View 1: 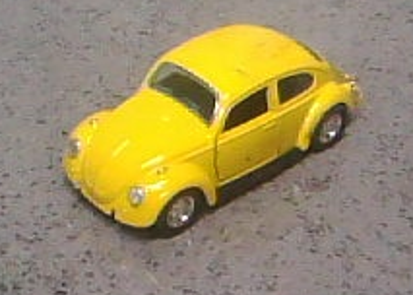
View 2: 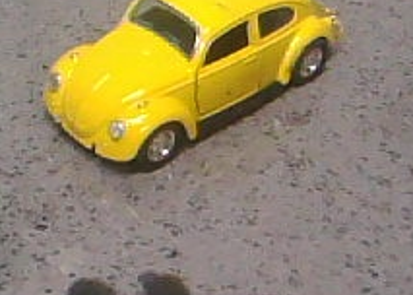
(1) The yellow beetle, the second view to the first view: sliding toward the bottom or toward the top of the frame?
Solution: toward the bottom
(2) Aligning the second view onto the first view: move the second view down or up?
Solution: down
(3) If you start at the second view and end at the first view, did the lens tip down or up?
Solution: up
